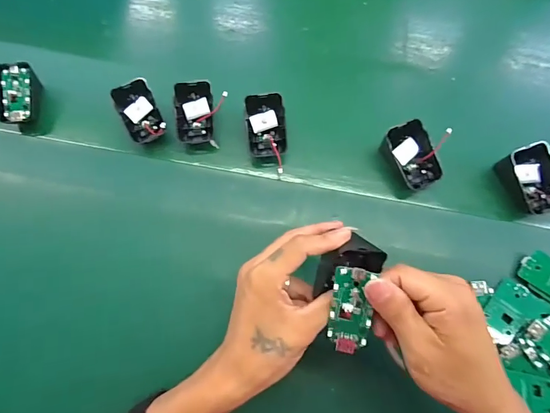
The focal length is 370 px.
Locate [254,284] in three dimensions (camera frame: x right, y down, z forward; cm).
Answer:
(-1.7, 5.6, 27.6)

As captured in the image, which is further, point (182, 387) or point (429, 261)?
point (429, 261)

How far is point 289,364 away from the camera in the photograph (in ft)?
0.928

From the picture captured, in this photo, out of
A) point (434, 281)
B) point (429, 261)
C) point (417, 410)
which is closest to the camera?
point (434, 281)

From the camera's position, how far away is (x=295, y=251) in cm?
27.9

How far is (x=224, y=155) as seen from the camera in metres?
0.430

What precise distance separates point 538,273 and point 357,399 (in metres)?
0.210

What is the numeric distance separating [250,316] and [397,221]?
0.202 metres

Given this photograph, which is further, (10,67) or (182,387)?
(10,67)

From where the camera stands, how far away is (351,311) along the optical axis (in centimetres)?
28.5

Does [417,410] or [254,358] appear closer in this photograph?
[254,358]

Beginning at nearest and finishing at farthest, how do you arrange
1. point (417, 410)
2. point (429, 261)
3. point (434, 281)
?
point (434, 281), point (417, 410), point (429, 261)

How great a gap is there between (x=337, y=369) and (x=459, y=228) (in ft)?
0.614

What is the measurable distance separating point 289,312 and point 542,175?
31.6 cm

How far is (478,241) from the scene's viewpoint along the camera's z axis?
1.278 ft

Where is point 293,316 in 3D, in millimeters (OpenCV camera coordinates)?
(12, 81, 284)

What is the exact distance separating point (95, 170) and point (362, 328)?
33.5 centimetres

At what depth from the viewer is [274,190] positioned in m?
0.399

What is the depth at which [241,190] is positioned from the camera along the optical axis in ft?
1.344

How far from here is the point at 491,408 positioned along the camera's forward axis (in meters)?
0.263

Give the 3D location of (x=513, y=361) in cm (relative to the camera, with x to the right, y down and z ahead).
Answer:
(21.0, 13.6, 35.5)

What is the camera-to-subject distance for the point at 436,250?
393mm

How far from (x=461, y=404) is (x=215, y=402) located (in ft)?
0.552
